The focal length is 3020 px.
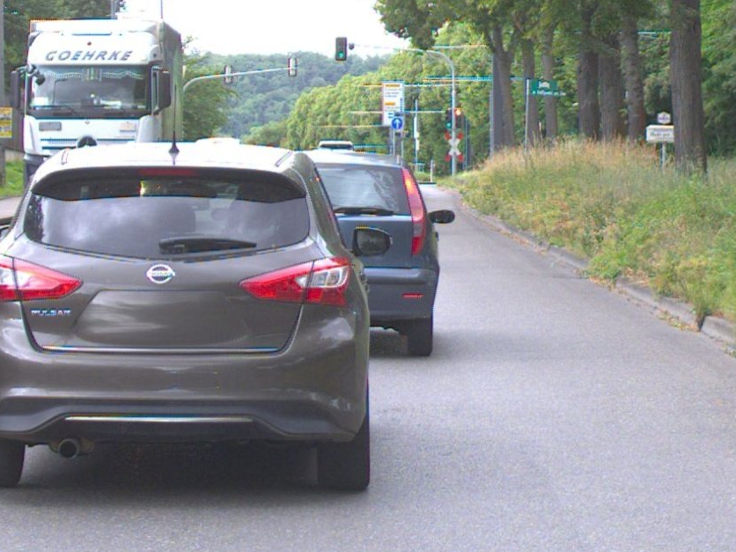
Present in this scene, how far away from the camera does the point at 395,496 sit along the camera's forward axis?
13247mm

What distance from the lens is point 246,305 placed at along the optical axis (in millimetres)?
12351

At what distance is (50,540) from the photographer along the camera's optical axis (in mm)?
11828

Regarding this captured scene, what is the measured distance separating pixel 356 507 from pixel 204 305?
1212 mm

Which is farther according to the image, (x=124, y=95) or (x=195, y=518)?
(x=124, y=95)

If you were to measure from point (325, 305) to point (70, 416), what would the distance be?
114 centimetres

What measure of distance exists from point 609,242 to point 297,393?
2727 cm

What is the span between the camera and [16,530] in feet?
39.2

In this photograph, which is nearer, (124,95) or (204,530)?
(204,530)

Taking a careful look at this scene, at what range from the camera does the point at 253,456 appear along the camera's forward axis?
13.1 metres

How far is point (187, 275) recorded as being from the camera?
1244cm

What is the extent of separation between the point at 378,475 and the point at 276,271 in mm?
994

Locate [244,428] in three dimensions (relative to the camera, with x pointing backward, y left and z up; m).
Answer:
(-12.32, 0.50, -0.62)

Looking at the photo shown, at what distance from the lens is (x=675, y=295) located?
30.6 metres

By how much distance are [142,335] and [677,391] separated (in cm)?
751

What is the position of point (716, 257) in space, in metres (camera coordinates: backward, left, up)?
(-28.39, -3.28, 0.18)

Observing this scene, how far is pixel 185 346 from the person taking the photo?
40.8 feet

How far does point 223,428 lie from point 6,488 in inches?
44.9

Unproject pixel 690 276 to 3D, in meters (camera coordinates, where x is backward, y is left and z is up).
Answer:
(-29.10, -3.11, 0.00)

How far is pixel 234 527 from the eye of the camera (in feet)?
40.0
